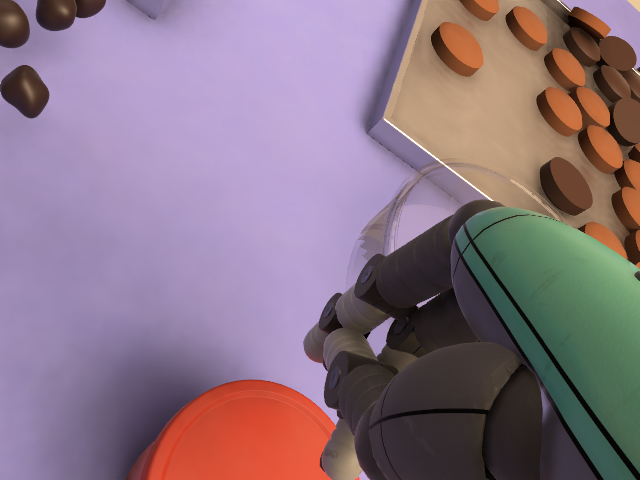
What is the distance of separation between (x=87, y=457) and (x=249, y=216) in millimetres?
164

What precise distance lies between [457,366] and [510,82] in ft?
1.99

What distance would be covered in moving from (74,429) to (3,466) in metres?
0.03

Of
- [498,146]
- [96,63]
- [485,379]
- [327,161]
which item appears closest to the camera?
[485,379]

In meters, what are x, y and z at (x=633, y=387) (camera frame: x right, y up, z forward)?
(0.042, -0.020, 0.078)

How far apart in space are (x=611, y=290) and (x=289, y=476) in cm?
17.4

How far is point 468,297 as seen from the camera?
0.388ft

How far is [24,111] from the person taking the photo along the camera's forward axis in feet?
0.82

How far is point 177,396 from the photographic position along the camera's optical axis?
280mm

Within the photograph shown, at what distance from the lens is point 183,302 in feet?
1.00

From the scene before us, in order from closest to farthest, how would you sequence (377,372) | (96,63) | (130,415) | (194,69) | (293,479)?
(377,372) < (293,479) < (130,415) < (96,63) < (194,69)

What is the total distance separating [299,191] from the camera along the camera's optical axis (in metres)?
0.39

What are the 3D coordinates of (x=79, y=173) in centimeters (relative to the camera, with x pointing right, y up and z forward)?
(-12.8, 3.5, 30.8)

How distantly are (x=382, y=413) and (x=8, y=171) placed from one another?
248 millimetres

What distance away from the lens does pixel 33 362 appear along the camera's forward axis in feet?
0.83

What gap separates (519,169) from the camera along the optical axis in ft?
1.84

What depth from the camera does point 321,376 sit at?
33.1 centimetres

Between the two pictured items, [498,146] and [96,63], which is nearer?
[96,63]

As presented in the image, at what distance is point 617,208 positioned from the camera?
63.2 centimetres

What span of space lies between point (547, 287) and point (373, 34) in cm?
48.6

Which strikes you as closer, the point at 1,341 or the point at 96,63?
the point at 1,341

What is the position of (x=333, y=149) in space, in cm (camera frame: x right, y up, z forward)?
(1.0, 6.8, 43.2)

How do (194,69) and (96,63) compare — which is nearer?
(96,63)
